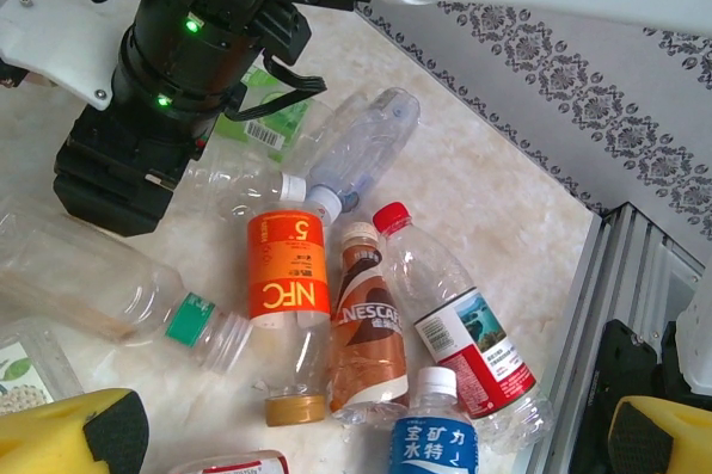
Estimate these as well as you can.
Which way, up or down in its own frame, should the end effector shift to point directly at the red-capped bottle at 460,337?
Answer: down
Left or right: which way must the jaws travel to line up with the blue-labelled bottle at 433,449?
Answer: right
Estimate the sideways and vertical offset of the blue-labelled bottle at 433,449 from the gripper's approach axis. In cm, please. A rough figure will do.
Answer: right: 4, then down: 19
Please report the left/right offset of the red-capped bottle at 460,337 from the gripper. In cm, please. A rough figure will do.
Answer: right: 7
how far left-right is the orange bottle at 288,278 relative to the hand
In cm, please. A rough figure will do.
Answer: left: 6
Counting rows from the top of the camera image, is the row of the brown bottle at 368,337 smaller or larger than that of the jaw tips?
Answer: smaller
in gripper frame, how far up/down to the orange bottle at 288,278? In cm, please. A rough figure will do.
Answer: down: 9
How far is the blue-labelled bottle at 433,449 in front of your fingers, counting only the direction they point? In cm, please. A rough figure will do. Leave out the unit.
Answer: 16
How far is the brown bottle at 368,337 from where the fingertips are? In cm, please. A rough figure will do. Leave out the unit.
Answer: 24
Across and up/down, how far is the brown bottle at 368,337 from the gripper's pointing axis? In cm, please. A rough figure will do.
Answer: left: 1, then down: 13
